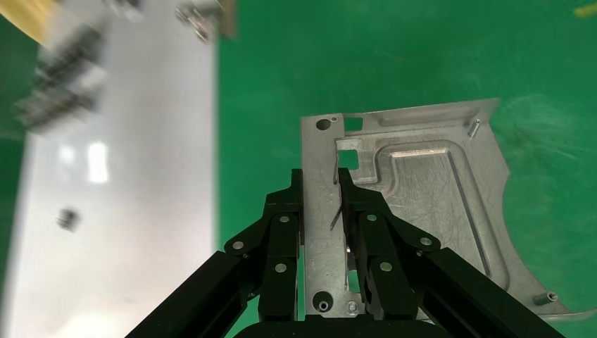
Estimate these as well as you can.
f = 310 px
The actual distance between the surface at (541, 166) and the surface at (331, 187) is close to 165 millimeters.
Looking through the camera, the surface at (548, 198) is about 208 millimeters away.
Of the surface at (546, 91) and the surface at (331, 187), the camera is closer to the surface at (331, 187).
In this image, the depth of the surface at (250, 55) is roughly 306 millimeters.
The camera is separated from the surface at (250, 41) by 310 millimeters.
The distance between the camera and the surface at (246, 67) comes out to 305 millimeters.
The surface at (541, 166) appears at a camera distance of 214 millimeters.
